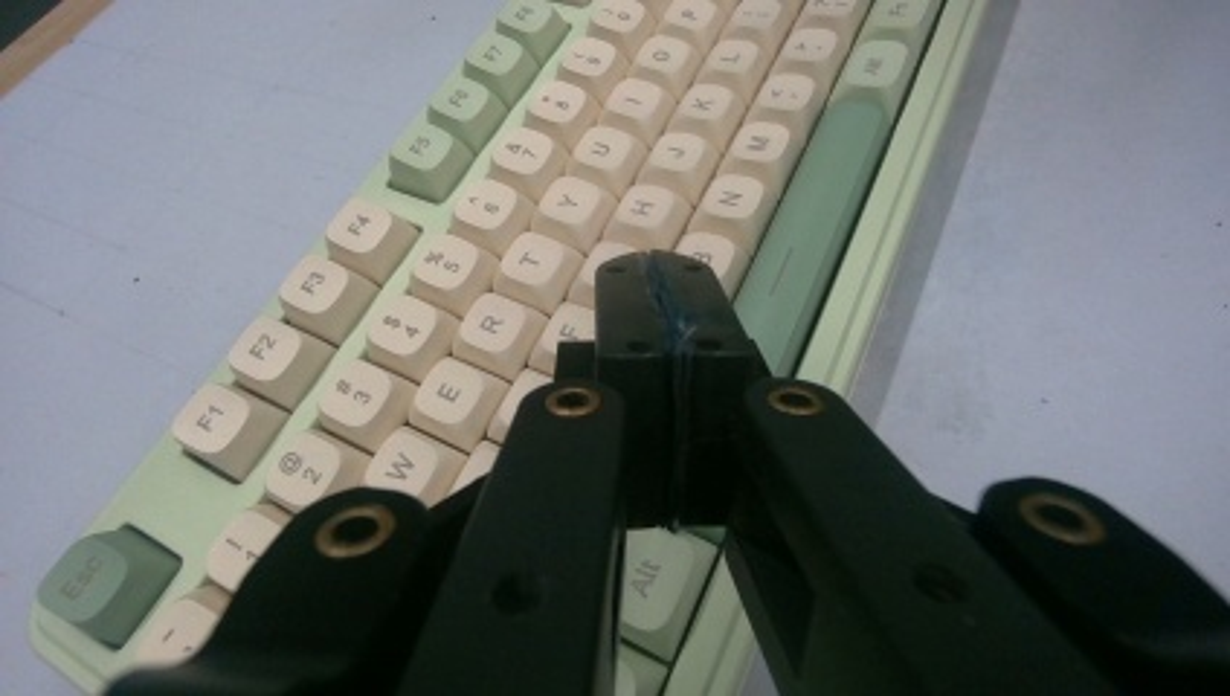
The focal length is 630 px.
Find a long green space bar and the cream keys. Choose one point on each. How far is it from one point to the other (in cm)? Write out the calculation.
Long green space bar: pixel (822, 204), depth ≈ 14.8 cm
Cream keys: pixel (538, 262), depth ≈ 15.2 cm
Difference across the image ≈ 6.9 cm
Depth difference = 15.2 − 14.8 = 0.4 cm
Total distance = √(difference across the image² + depth difference²) = √(6.9² + 0.4²) = 6.9 cm
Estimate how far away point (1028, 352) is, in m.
0.150
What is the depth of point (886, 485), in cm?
6.2
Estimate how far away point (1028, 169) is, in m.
0.174
